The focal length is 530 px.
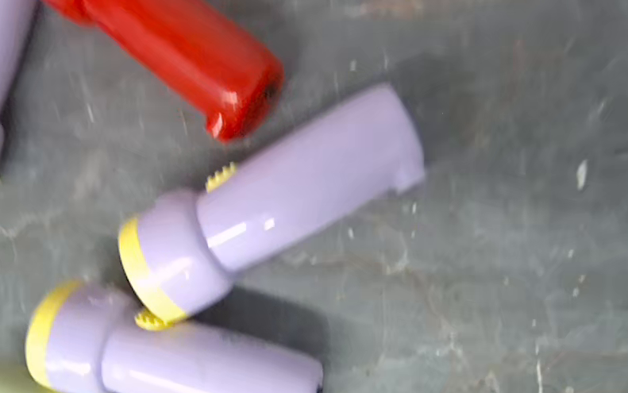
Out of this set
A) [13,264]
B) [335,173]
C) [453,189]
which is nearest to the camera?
[335,173]

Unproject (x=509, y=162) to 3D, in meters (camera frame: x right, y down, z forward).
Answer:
(0.076, -0.012, 0.217)

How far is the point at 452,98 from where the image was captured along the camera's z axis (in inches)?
8.78

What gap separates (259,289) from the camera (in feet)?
0.775

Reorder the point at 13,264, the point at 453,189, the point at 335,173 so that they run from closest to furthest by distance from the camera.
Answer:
the point at 335,173 < the point at 453,189 < the point at 13,264

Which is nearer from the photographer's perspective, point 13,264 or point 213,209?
point 213,209

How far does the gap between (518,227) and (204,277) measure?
125 mm

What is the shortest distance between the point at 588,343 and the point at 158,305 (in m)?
0.166

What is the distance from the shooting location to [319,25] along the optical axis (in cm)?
23.7

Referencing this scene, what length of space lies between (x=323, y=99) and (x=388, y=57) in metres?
0.031

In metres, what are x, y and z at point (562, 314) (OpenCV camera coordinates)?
(0.095, 0.043, 0.208)

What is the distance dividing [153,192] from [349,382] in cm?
12.2

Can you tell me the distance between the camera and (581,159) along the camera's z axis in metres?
0.211

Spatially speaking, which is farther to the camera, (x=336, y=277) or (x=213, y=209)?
(x=336, y=277)

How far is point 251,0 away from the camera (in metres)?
0.246

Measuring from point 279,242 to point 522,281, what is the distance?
96 millimetres

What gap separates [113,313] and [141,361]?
0.024 metres

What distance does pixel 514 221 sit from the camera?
215 millimetres

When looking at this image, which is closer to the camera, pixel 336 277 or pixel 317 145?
pixel 317 145

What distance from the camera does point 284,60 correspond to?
24.0 cm

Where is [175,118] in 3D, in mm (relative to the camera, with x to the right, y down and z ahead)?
(-66, -33, 251)

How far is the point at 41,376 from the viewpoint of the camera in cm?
21.2

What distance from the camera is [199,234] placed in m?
0.202
